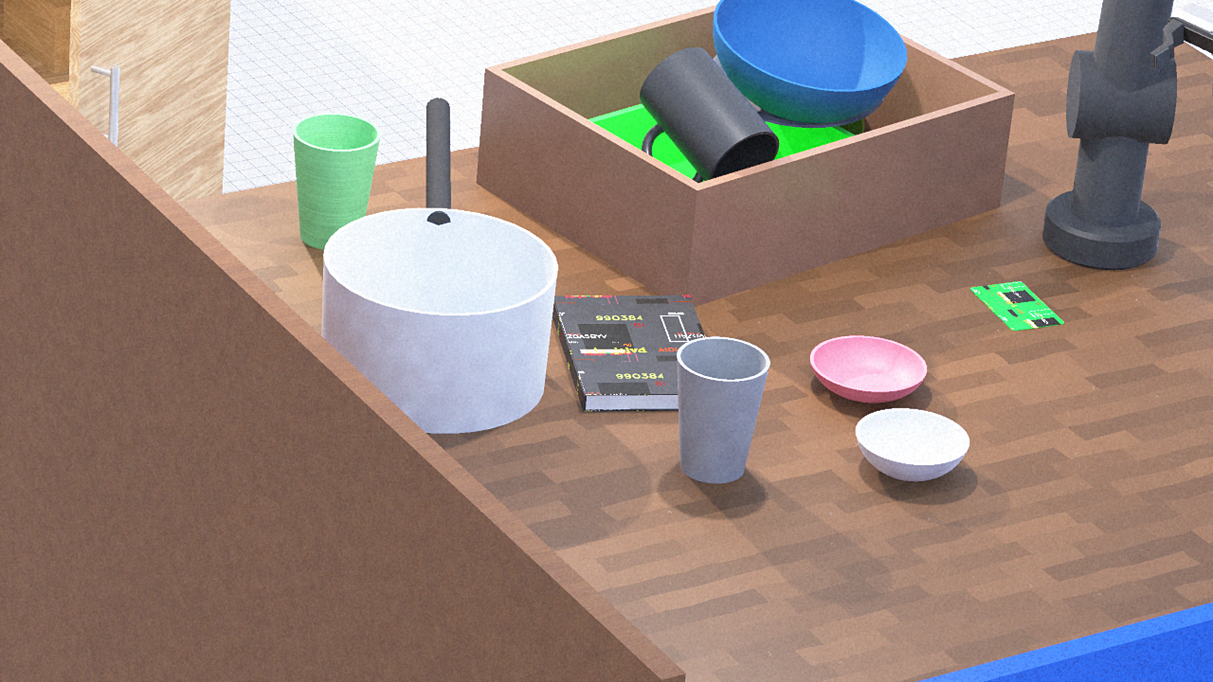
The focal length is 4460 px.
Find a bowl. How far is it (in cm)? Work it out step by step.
Position in the image: (867, 368)
Edge pixels: (813, 369), (926, 369)
Size in the image = 926 - 813 = 113 px
Real size: about 9.9 cm
Distance = focal length * real size / size in the image = 4460 * 9.9 / 113 = 390.7 cm
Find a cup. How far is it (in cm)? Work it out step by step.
Position in the image: (718, 405)
Edge pixels: (723, 337), (723, 482)
Size in the image = 482 - 337 = 145 px
Real size: about 12.2 cm
Distance = focal length * real size / size in the image = 4460 * 12.2 / 145 = 375.3 cm
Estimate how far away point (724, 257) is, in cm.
401.7
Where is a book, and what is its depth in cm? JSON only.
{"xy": [624, 348], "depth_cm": 390.3}
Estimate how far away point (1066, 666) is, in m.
3.298
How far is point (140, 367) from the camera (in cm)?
374.7
